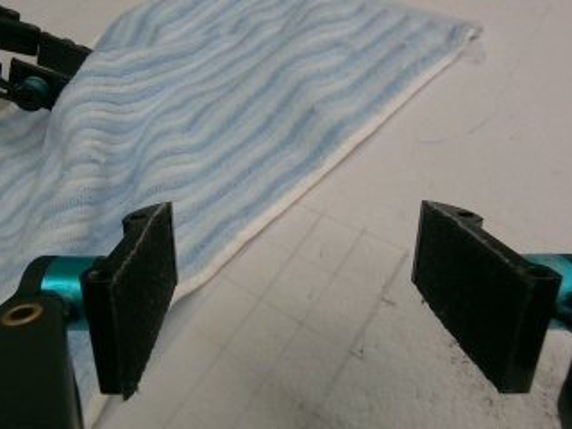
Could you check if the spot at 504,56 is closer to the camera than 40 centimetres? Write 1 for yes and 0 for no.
1
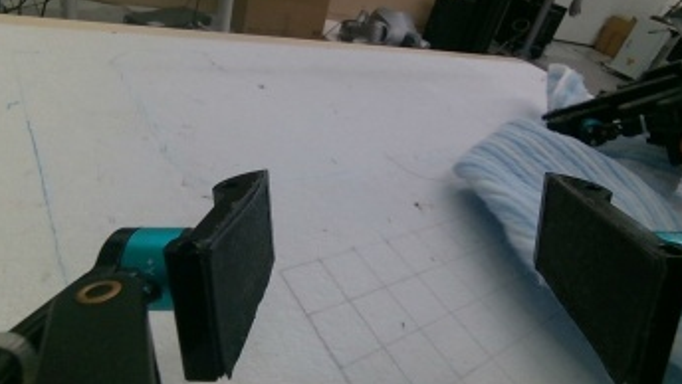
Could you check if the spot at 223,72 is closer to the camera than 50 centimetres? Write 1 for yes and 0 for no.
1
